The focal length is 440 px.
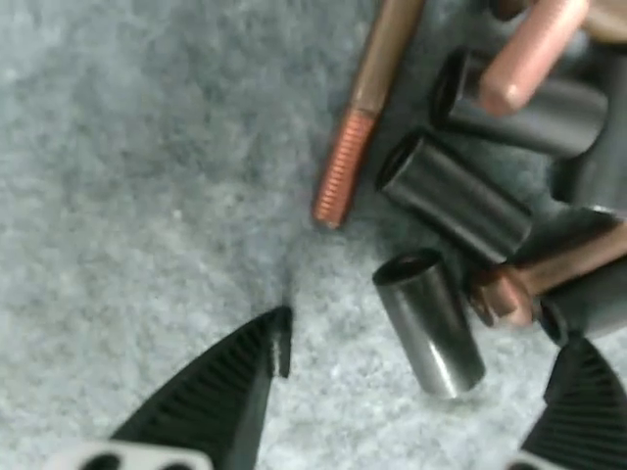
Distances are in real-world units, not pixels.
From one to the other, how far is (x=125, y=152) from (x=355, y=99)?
0.168 feet

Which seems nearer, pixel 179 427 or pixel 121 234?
pixel 179 427

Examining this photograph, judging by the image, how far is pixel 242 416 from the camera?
0.09 metres

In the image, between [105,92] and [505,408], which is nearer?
[105,92]

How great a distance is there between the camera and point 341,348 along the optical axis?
0.11 metres

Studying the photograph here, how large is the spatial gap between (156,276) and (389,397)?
0.219 feet

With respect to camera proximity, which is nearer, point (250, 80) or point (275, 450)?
point (250, 80)

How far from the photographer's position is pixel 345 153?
0.307 feet

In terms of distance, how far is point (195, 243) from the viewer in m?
0.10

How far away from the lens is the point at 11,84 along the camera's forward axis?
3.66 inches

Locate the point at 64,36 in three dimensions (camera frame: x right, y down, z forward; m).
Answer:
(-0.054, -0.041, 0.091)

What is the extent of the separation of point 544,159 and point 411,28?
0.04m

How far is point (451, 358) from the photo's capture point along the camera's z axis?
0.10 meters

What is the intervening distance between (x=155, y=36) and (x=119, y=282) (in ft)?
0.18

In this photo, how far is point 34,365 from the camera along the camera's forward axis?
111mm

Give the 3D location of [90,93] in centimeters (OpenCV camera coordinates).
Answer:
(-5.0, -3.0, 9.4)

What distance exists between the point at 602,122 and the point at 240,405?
0.309ft

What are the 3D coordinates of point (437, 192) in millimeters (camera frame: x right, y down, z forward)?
(23, -9, 92)

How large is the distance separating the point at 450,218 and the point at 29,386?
0.11m

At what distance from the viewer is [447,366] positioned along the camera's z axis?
10.4cm

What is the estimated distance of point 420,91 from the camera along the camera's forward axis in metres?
0.10
